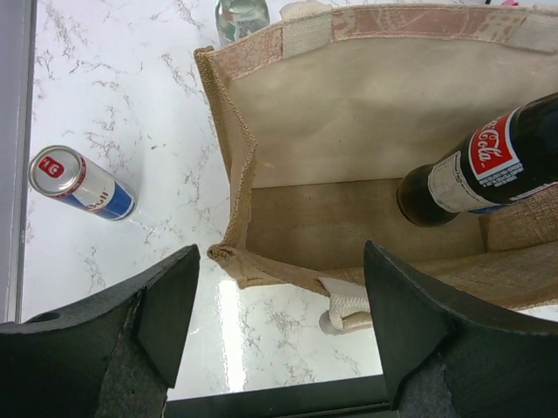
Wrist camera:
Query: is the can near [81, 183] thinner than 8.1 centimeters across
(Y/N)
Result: Y
